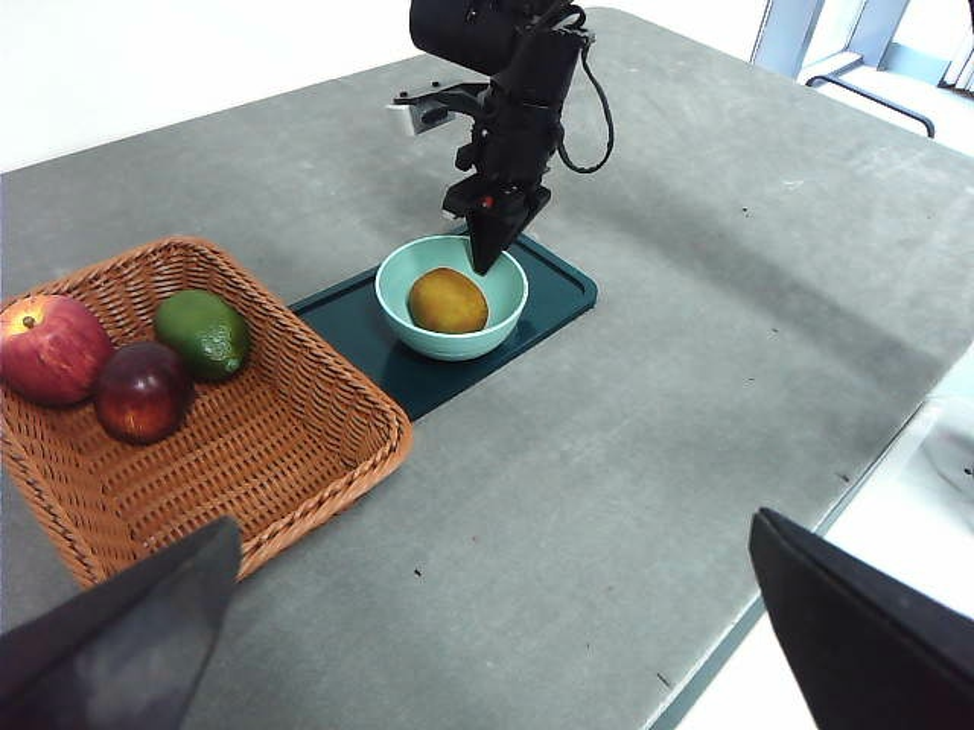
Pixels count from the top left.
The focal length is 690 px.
How far are you from the red apple? Measure from the fingertips. Answer in metres.
Something like 0.439 m.
From the tips of the fingers, how far forward along the approach axis is the basket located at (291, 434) in metres?
Approximately 0.341 m.
fingertips—the orange-yellow fruit located at (449, 301) distance in metres?
Roughly 0.434 m.
Can you confirm the dark maroon fruit located at (142, 390) lies to the right of the end effector?
No.
In which lateral direction, left or right, does the basket sit relative to the gripper?
For the basket, it's left.
How far ahead of the fingertips, along the approach axis, is the dark maroon fruit located at (142, 390) in metres?
0.306 m.
